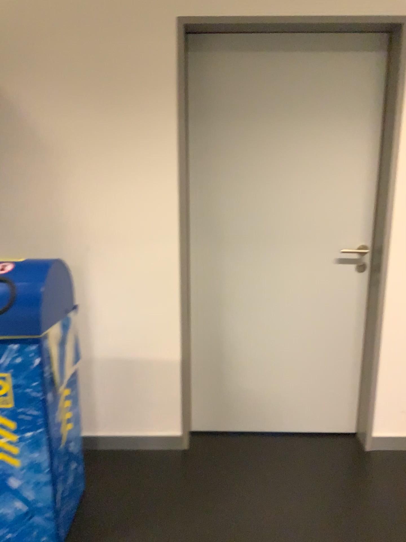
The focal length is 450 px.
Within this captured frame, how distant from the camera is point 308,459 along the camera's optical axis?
2.24m

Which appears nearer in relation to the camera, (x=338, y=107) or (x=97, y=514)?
(x=97, y=514)

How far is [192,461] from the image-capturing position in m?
2.22

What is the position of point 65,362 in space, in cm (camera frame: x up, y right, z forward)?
(-38, -53, 177)

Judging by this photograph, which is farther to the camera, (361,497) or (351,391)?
(351,391)

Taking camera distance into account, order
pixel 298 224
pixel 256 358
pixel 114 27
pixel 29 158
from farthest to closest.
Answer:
pixel 256 358, pixel 298 224, pixel 29 158, pixel 114 27

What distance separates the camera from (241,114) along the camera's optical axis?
6.86 ft

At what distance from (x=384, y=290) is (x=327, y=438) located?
2.85 ft

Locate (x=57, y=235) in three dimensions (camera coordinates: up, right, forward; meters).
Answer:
(0.14, -0.67, 2.09)

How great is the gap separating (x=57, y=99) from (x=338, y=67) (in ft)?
4.10

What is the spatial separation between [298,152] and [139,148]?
737 mm

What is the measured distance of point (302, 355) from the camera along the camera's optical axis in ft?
7.74

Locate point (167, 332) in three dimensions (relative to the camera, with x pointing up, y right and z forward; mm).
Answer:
(-326, -170, 2195)

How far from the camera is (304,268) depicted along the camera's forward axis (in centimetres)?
225

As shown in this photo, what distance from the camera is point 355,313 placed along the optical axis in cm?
231

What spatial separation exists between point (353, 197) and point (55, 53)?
58.3 inches

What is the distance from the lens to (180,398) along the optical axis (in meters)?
2.28

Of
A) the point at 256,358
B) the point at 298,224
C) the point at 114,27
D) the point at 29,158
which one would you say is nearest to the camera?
the point at 114,27

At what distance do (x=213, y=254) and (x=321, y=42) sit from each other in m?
1.07

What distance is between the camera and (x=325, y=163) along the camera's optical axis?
2.13 m

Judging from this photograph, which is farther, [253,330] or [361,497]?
[253,330]

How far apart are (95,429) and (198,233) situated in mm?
1133

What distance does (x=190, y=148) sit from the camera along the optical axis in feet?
6.98
